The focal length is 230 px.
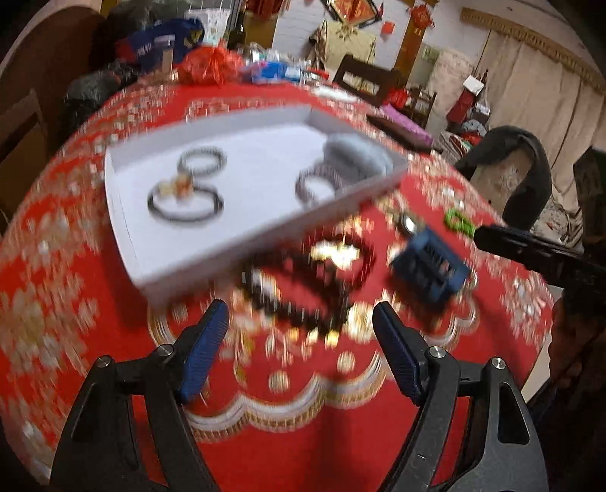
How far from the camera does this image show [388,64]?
2379 mm

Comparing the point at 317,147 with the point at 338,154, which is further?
the point at 317,147

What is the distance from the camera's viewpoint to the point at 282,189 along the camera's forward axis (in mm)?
232

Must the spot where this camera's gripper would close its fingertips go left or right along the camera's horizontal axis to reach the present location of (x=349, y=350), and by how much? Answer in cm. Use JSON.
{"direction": "right", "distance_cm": 3.3}

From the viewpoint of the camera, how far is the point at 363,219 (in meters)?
0.232

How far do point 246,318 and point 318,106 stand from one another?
53.4 centimetres

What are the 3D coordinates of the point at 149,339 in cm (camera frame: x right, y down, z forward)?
(-9.5, 5.8, 11.7)

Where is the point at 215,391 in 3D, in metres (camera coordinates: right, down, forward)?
(-0.048, 0.082, 0.109)

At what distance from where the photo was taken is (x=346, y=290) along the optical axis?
15.8 cm

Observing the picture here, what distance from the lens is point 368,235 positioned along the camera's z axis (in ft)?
0.714

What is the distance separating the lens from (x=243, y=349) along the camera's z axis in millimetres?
130

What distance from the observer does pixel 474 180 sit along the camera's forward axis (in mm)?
1086

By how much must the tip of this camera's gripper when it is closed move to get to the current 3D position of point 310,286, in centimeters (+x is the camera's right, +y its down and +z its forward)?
(0.8, -0.7, 3.8)

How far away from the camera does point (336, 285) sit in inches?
6.30

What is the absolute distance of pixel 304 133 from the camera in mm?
348

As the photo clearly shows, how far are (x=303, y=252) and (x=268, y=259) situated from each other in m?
0.027

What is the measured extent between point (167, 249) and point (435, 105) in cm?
392.8

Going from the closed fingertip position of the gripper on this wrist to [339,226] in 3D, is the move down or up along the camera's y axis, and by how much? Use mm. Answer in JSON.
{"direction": "up", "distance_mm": 55}

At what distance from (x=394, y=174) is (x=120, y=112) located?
0.589m

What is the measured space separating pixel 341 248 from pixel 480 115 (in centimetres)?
366.5

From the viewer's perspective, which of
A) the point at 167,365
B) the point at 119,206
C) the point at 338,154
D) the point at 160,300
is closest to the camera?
the point at 167,365

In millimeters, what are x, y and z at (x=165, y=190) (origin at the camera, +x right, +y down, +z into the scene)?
(-130, -56, 194)

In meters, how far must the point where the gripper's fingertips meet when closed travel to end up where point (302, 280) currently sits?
0.042

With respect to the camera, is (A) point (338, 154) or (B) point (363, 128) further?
(B) point (363, 128)

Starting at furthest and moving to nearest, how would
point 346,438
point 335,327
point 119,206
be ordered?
point 119,206, point 335,327, point 346,438

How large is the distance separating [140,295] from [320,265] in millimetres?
134

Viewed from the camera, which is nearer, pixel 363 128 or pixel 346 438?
pixel 346 438
